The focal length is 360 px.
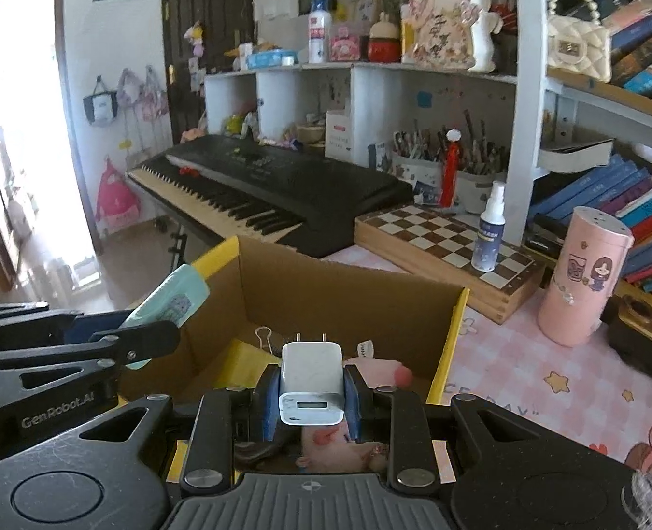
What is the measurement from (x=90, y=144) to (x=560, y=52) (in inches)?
96.26

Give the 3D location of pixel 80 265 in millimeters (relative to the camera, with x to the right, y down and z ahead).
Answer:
(-1641, -18, 2019)

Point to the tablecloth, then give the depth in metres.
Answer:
(540, 377), 0.338 metres

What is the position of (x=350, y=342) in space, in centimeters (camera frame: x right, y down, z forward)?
(2.5, 7.8, 35.9)

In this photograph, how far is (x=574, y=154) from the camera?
42.4cm

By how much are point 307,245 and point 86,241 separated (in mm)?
2476

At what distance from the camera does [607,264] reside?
31.3 cm

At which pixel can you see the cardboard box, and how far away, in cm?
(322, 295), 34.5 cm

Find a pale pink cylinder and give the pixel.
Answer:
[583,280]

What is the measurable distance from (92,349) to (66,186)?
285.6 cm

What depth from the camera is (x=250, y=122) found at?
113.0cm

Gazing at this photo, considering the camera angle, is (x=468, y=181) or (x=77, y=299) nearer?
(x=468, y=181)

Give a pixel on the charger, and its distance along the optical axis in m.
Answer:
[310,382], 0.123 m

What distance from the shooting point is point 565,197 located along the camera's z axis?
0.493 metres

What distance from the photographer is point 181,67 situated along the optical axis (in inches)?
73.42

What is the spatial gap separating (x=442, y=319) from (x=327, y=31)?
78.2cm

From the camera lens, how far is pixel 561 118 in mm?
583

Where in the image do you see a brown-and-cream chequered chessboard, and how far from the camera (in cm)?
(448, 242), 51.3 cm

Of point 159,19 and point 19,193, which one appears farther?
point 19,193

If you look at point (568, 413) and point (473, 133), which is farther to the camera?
point (473, 133)

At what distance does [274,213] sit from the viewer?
26.31 inches

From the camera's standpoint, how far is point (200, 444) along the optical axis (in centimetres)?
6.4
